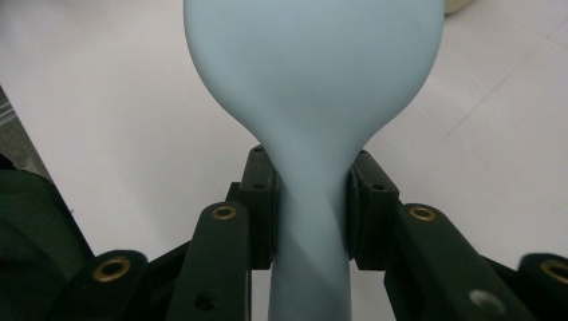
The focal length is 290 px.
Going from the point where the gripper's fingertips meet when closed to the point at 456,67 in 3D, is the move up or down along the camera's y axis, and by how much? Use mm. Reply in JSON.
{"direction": "up", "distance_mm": 79}

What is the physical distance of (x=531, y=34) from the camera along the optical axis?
0.745ft

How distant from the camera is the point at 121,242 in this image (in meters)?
0.173

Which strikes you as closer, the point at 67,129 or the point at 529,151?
the point at 529,151

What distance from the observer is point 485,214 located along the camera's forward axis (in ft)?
0.551

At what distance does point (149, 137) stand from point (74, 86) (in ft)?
0.281

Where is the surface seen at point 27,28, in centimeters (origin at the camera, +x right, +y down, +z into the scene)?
(-22.8, -11.9, 25.8)

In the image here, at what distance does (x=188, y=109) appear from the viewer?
0.213 m

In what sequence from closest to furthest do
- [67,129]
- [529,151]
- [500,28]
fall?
[529,151] < [67,129] < [500,28]

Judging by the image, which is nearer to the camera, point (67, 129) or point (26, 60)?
point (67, 129)

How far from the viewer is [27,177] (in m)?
0.285

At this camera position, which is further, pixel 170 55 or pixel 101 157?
pixel 170 55

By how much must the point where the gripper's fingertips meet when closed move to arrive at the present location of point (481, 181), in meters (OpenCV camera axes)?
(0.113, 0.004, 0.065)

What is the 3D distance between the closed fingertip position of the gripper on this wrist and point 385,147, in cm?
9.9

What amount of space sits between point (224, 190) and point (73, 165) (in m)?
0.109

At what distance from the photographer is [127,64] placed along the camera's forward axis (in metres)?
0.235

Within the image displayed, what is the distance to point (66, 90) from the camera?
22.6 cm

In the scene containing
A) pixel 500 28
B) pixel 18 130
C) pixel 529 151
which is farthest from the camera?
pixel 18 130

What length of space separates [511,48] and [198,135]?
24.5 cm

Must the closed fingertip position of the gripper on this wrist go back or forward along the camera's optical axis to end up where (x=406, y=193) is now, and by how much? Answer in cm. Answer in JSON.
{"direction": "forward", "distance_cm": 6.4}

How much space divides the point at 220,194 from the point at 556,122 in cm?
22.6

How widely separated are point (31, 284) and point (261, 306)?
171mm

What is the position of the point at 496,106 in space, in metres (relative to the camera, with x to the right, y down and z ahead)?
(0.148, -0.038, 0.200)

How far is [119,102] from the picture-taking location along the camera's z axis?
218 millimetres

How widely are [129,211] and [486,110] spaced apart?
24.7 centimetres

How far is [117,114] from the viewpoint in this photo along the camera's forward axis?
214 millimetres

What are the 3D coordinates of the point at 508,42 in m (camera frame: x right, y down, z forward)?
(0.176, -0.093, 0.225)
